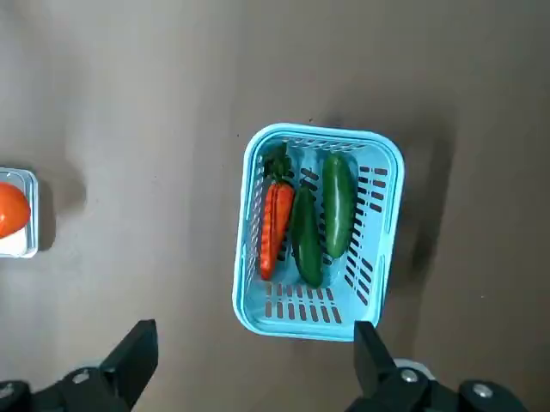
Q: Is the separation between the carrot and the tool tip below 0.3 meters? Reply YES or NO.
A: NO
